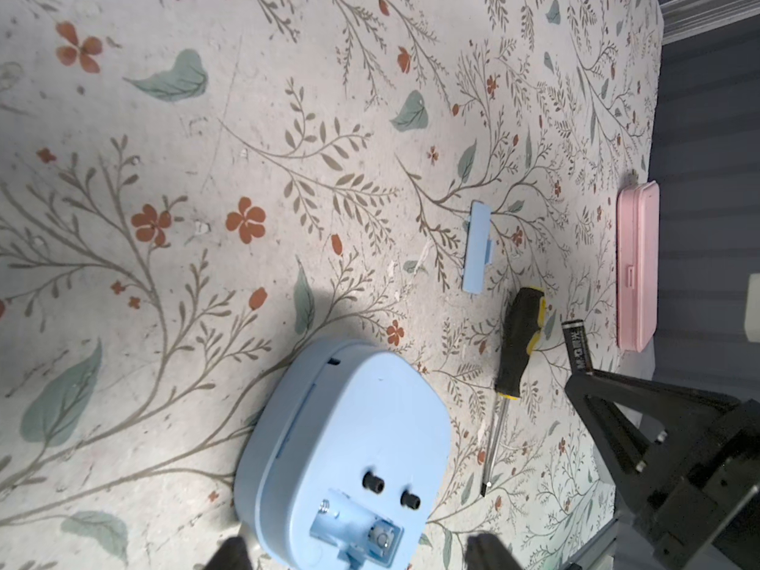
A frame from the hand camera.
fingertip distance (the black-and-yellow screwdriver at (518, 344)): 9.5 inches
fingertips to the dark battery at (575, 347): 9.1 inches
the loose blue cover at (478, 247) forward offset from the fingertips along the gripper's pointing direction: 8.2 inches
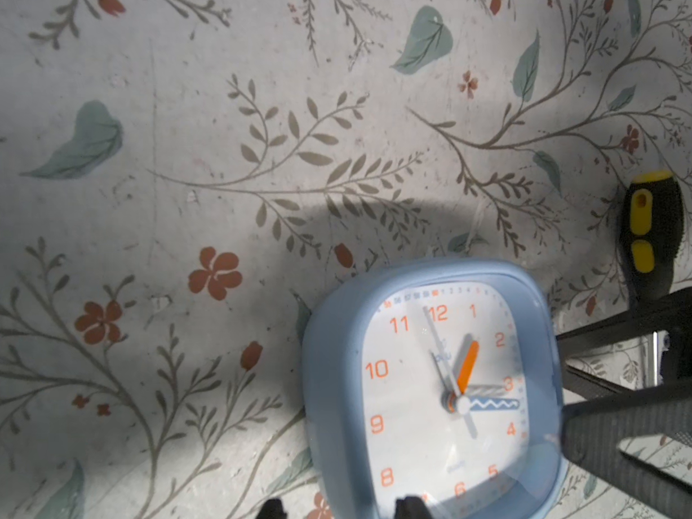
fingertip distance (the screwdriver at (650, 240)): 8.4 inches
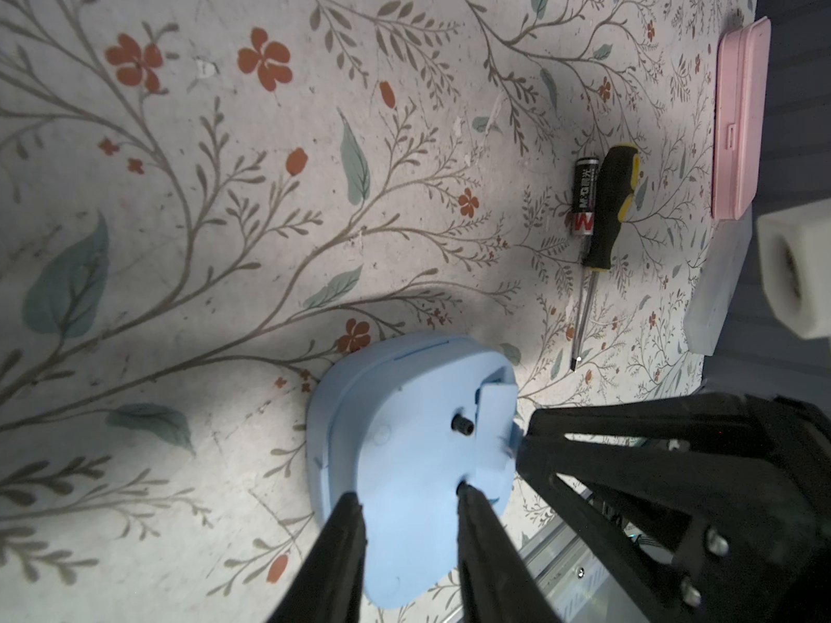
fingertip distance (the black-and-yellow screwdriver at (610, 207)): 9.0 inches
